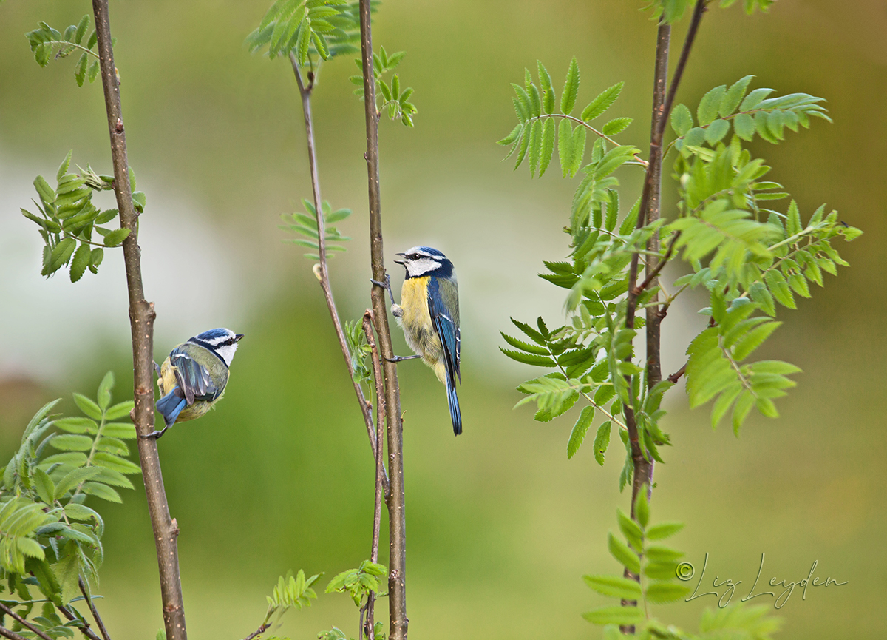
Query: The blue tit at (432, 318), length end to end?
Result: 11.0 centimetres.
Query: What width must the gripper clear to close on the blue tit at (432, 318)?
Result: 3.4 centimetres.
